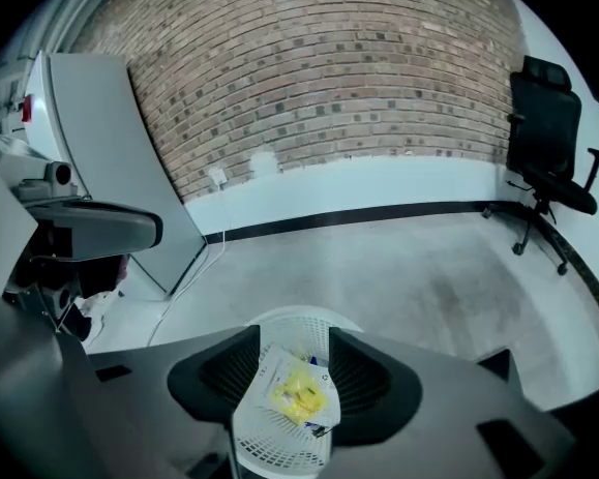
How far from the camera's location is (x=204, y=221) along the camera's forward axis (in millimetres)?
1010

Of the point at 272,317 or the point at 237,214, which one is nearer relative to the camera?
the point at 272,317

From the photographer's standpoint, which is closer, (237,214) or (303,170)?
(303,170)

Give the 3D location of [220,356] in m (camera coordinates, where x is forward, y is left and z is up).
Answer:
(0.061, 0.039, -0.058)

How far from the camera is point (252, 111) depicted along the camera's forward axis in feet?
2.099

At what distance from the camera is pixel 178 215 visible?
866mm

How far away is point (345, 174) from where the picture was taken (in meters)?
0.802

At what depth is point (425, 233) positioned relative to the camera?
28.73 inches

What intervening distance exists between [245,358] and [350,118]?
91.0 centimetres

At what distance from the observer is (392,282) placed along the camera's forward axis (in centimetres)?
55.4

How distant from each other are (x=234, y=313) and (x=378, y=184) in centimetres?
96.3

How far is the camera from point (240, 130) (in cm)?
69.8

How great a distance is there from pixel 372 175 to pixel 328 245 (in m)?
0.455

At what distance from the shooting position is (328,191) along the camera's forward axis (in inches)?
33.68

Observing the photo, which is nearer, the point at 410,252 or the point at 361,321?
the point at 361,321

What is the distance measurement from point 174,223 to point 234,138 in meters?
0.634

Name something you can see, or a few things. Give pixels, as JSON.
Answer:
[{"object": "black office chair", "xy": [550, 136]}, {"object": "crumpled yellow wrapper", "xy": [299, 393]}, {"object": "bin", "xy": [271, 452]}]

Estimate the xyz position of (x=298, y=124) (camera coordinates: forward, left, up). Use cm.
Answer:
(67.9, 0.0, 56.3)
